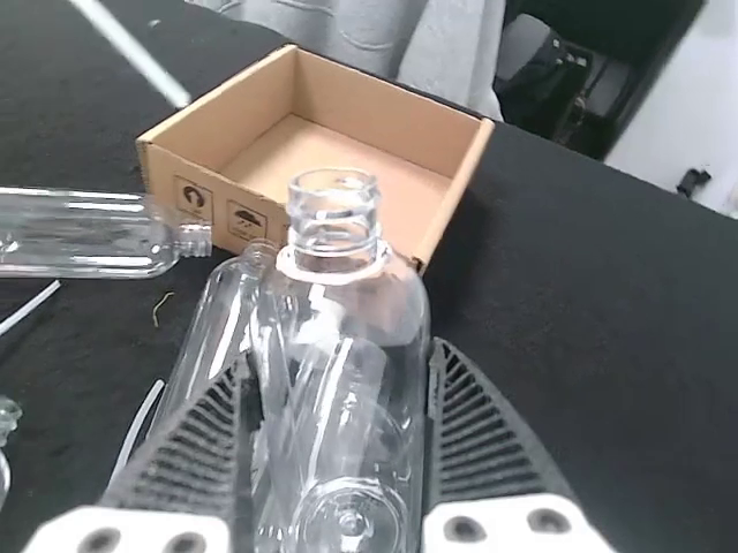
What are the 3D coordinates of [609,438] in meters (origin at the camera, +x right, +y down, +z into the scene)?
(0.119, 0.080, 0.252)

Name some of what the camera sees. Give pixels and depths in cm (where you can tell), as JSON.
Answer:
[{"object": "clear bottle", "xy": [338, 335]}, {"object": "box", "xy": [311, 150], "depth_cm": 36.6}]

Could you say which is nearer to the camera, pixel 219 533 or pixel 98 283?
pixel 219 533

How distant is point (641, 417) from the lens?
0.26 metres

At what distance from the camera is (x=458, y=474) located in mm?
89

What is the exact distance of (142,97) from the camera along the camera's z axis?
14.87 inches

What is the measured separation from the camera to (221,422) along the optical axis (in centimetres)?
10.5

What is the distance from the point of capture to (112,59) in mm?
404

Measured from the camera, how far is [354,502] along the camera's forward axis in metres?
0.12

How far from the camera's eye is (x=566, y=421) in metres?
0.25

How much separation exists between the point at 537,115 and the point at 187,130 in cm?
92.4

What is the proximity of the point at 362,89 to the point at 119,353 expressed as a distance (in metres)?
0.23

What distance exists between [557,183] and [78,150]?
325mm

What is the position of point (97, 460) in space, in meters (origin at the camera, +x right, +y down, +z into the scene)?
(-0.103, 0.074, 0.205)

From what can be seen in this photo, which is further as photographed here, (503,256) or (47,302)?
(503,256)

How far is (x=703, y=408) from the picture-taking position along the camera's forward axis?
273 millimetres

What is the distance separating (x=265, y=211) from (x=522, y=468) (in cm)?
19.3
